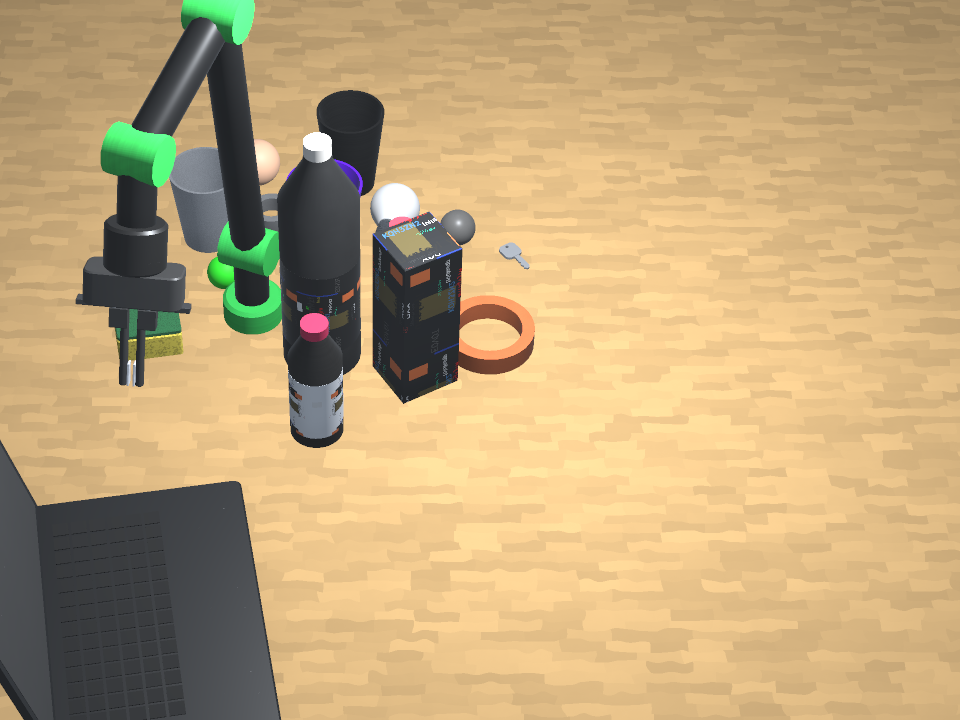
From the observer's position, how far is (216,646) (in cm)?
225.8

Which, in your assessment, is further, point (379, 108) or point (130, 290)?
point (379, 108)

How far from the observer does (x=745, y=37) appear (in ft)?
9.857

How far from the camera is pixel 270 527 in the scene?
7.824 ft

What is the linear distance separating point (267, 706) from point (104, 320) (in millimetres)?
587

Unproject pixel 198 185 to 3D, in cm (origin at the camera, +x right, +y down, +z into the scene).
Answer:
(-33.4, -20.7, 268.0)

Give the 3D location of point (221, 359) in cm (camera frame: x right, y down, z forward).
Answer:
(-29.2, -0.1, 255.5)

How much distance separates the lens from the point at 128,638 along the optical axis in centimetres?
226.1

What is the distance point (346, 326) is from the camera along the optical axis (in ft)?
8.182

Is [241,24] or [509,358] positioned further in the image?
[509,358]

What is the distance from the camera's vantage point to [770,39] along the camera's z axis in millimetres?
3003

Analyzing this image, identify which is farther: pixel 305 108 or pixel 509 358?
pixel 305 108

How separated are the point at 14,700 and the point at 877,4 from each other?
159.4 centimetres

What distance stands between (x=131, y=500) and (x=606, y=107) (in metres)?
0.870

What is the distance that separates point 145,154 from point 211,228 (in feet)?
1.523

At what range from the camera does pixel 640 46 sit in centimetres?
298.3

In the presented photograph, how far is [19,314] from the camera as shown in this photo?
2.595m
